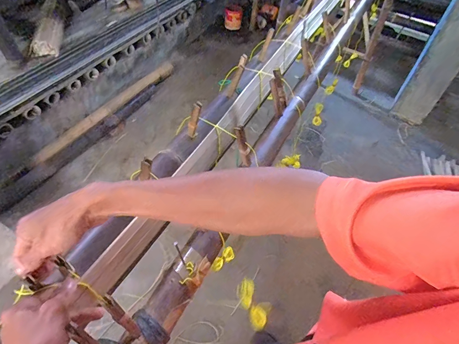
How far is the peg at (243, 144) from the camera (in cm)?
52.5
